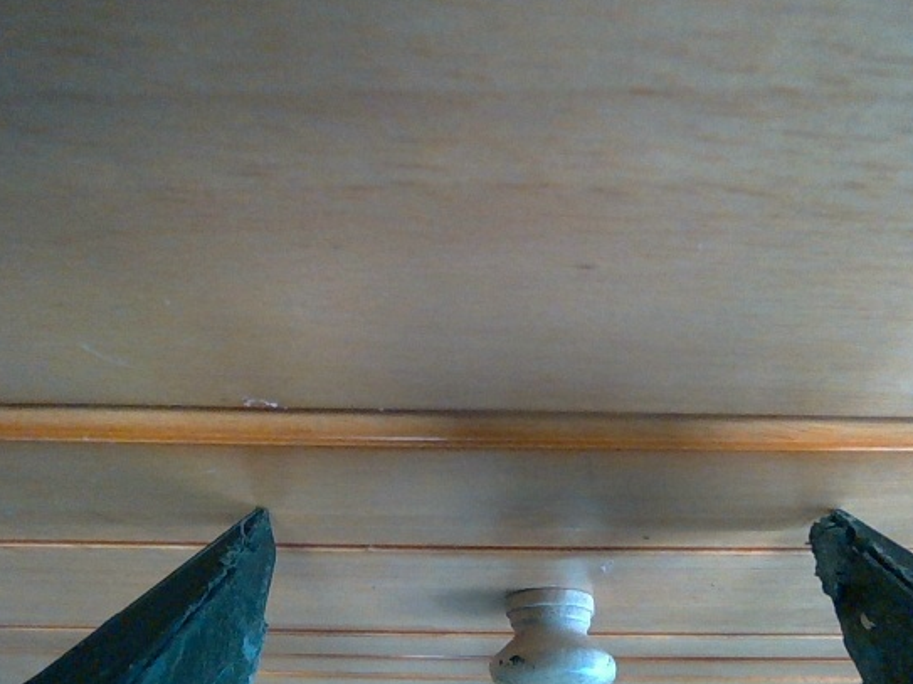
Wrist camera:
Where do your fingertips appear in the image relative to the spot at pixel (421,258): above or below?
Below
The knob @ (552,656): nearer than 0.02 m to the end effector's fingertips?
No
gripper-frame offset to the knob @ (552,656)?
Right: 0.006 m, then down: 0.041 m, then forward: 0.008 m
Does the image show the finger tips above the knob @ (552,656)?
Yes
